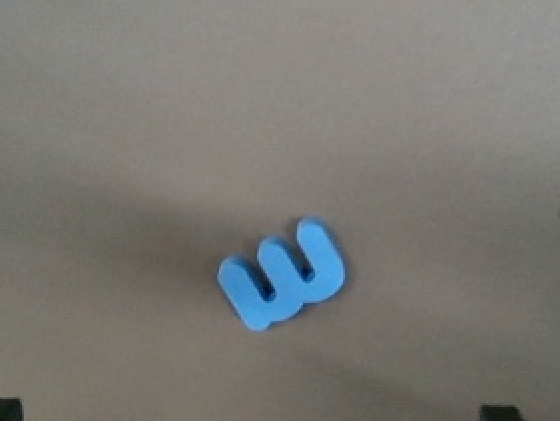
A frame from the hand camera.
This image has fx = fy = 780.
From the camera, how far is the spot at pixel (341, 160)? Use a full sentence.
From the viewpoint of this photo, the spot at pixel (341, 160) is 23.7 centimetres away.
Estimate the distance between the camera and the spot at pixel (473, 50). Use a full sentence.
From the viewpoint of this photo, the spot at pixel (473, 50) is 22.5 centimetres away.
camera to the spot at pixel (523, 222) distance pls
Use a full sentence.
In this image, the depth of the spot at pixel (523, 222) is roughly 24.1 centimetres.
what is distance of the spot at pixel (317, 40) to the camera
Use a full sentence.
The spot at pixel (317, 40) is at a depth of 22.6 centimetres.
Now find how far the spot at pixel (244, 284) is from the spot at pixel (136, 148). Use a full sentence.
A straight line from the spot at pixel (136, 148) to the spot at pixel (244, 284) would be 5.4 centimetres long.
